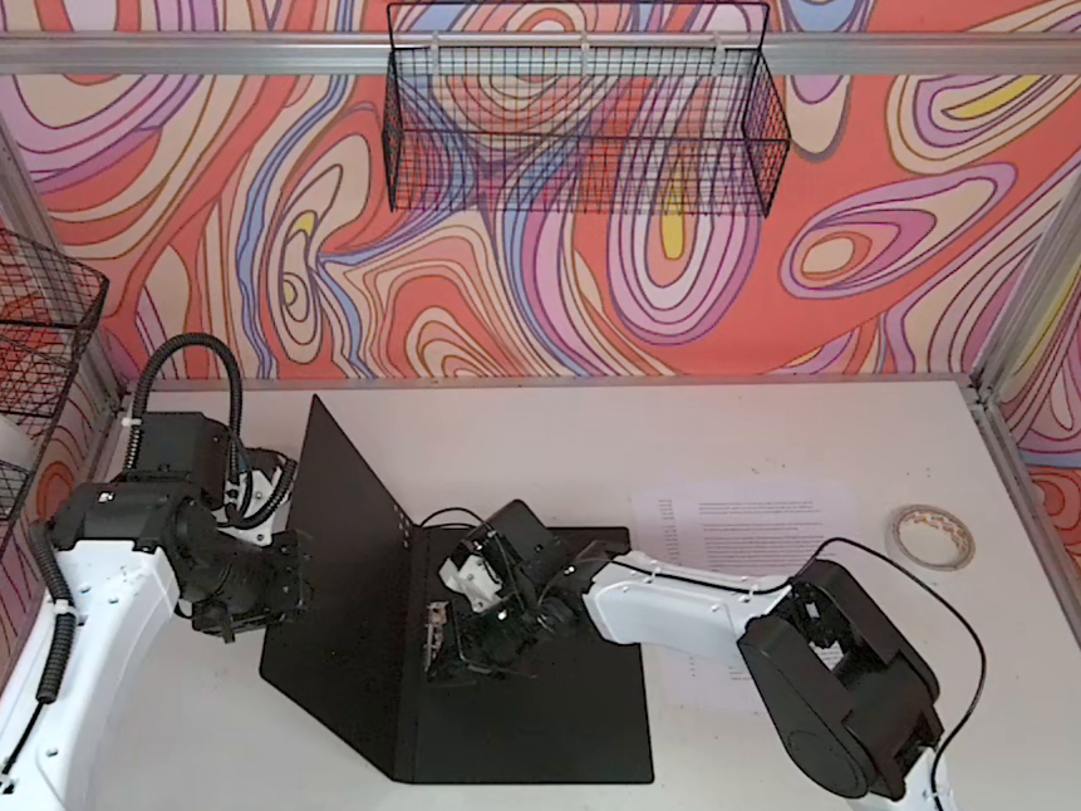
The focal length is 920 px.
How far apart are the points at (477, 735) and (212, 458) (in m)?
0.414
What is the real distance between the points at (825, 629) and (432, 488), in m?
0.596
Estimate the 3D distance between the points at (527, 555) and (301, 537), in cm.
20.0
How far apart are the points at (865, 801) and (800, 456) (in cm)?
64.6
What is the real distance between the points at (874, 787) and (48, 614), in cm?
49.8
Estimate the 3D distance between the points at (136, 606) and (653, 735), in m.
0.566
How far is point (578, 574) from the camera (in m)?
0.763
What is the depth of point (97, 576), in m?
0.524
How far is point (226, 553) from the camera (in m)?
0.668
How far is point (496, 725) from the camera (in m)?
0.930
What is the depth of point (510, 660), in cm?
86.8
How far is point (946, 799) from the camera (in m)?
0.610
